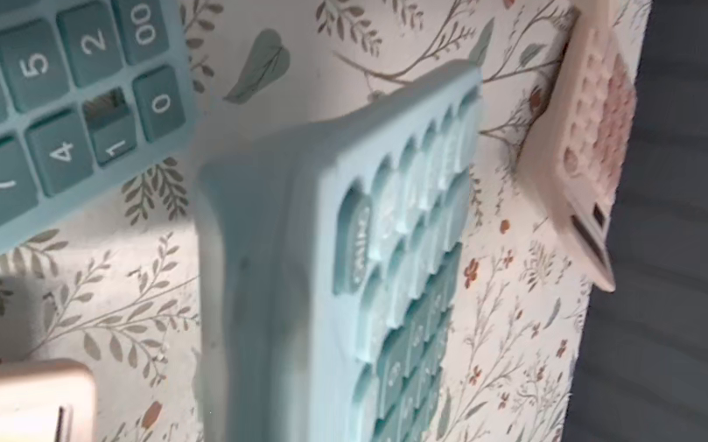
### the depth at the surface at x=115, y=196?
174 millimetres

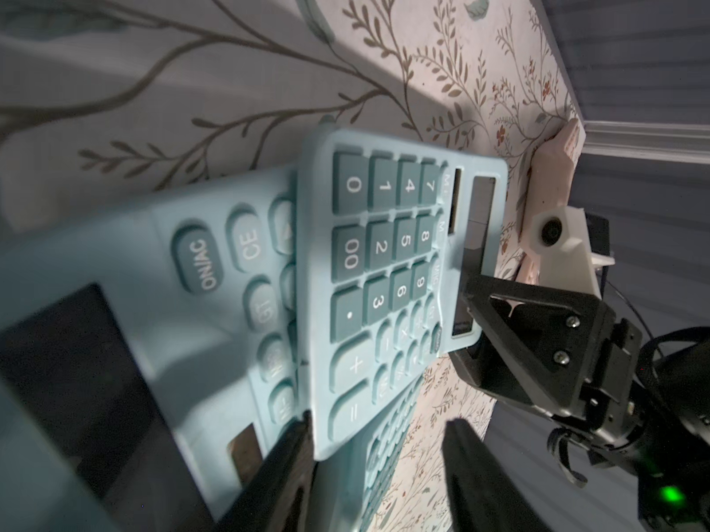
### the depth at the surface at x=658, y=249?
438 millimetres

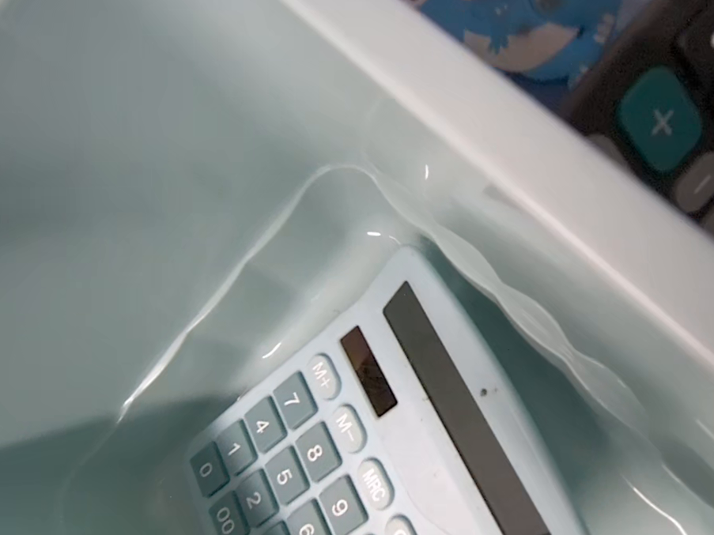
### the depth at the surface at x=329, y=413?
203 millimetres

